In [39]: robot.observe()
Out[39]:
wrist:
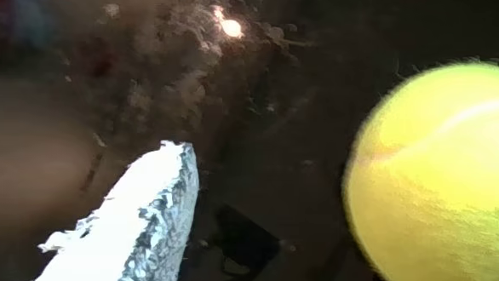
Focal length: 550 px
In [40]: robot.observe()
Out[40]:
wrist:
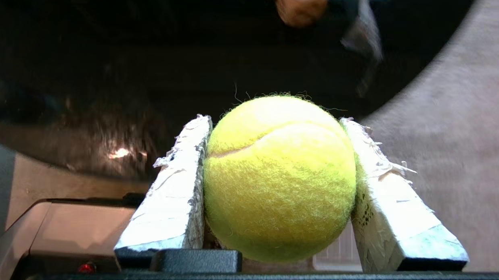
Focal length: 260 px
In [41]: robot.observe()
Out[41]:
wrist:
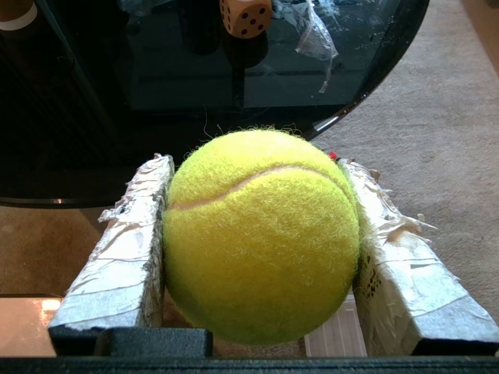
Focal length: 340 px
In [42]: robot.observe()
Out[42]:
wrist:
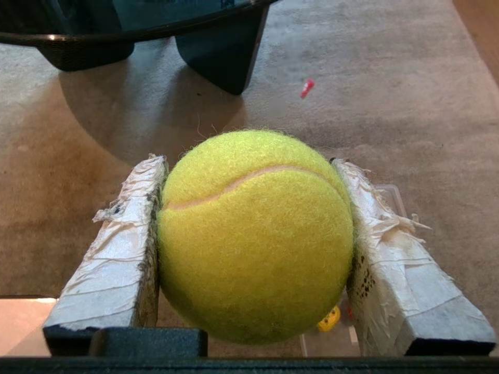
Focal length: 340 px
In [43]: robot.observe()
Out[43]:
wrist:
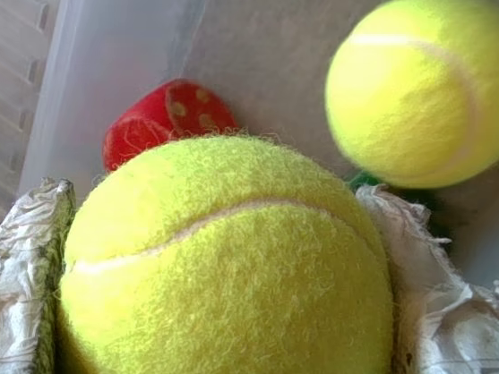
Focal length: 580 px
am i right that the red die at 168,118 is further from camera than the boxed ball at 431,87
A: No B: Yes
B: Yes
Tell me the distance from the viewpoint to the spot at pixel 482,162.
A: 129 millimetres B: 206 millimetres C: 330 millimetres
B: 206 millimetres
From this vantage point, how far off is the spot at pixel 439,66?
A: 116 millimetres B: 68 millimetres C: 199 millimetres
C: 199 millimetres
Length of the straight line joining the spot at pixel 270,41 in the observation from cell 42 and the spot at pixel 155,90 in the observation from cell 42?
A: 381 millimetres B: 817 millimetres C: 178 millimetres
A: 381 millimetres
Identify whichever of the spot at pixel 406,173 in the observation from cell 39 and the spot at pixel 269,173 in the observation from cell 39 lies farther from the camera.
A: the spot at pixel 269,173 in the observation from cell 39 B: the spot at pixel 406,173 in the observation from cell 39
A: the spot at pixel 269,173 in the observation from cell 39
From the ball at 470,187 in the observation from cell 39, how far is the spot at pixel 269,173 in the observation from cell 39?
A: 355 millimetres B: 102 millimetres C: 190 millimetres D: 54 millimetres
B: 102 millimetres
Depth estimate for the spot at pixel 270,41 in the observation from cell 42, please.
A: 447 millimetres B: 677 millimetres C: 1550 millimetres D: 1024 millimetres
D: 1024 millimetres
